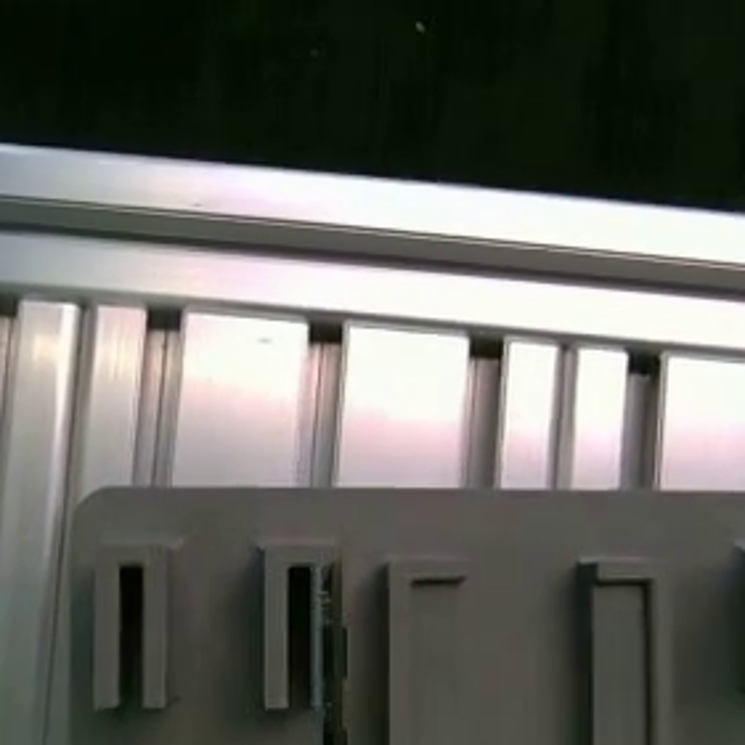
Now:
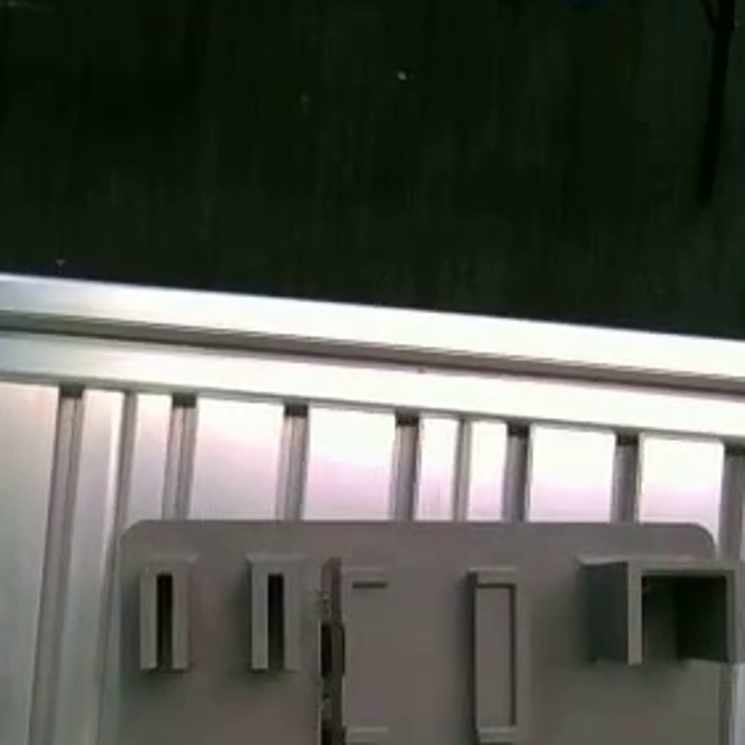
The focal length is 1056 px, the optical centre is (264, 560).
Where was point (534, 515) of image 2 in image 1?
[667, 483]
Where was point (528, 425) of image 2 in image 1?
[659, 354]
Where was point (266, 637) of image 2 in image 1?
[285, 660]
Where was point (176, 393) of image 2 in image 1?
[153, 307]
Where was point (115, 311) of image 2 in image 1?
[66, 187]
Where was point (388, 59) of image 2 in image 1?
[406, 9]
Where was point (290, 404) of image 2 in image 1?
[317, 322]
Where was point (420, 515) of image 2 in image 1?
[503, 482]
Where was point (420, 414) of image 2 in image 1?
[504, 338]
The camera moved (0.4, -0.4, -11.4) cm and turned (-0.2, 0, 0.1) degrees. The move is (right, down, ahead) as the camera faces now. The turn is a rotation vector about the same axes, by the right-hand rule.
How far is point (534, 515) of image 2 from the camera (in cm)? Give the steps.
In image 1: (667, 483)
Lens distortion: small
Without the rotation = (667, 483) rotated by (0.2, 0, -0.1) degrees = (667, 479)
Shift in x = 667 - 534 = 133 px
Pixels from centre = 667 - 264 = 403 px
Depth = (focal length · move right - pixels from centre · move ahead) / shift = (1056 · 0.4 - 403 · (-11.4)) / 133 = (422.4 - (-4594.2)) / 133 = 5016.6 / 133 = 37.7 cm
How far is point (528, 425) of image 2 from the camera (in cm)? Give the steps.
In image 1: (659, 354)
Lens distortion: small
Without the rotation = (659, 354) rotated by (0.2, 0, -0.1) degrees = (659, 349)
Shift in x = 659 - 528 = 131 px
Pixels from centre = 659 - 264 = 395 px
Depth = (focal length · move right - pixels from centre · move ahead) / shift = (1056 · 0.4 - 395 · (-11.4)) / 131 = (422.4 - (-4503)) / 131 = 4925.4 / 131 = 37.6 cm
